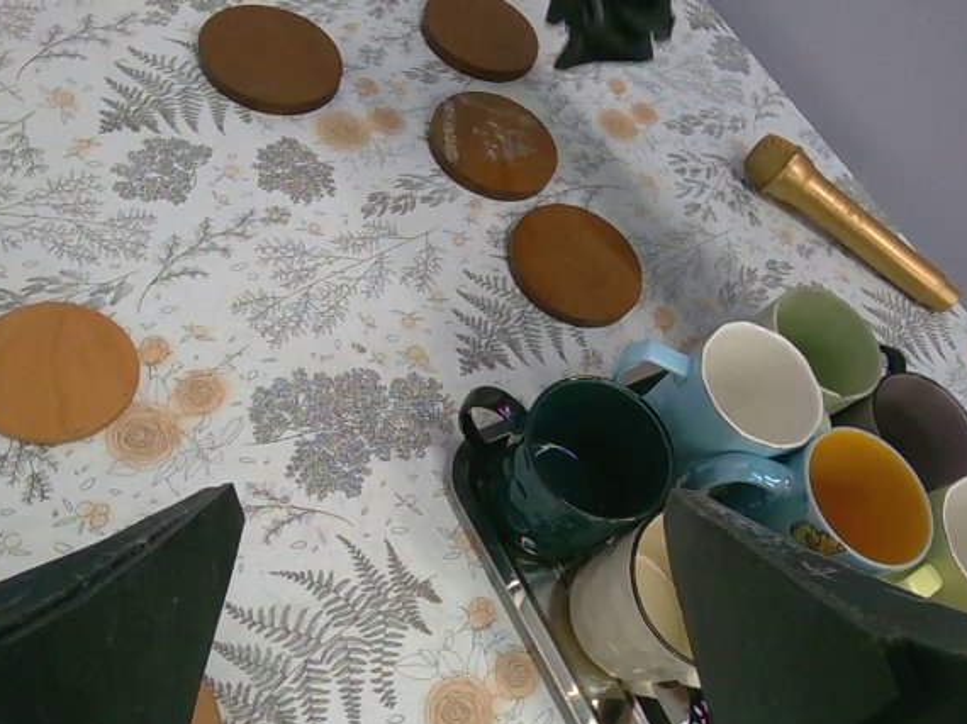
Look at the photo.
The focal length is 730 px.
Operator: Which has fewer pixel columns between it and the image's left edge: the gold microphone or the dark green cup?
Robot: the dark green cup
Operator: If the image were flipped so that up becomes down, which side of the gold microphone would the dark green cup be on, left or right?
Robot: left
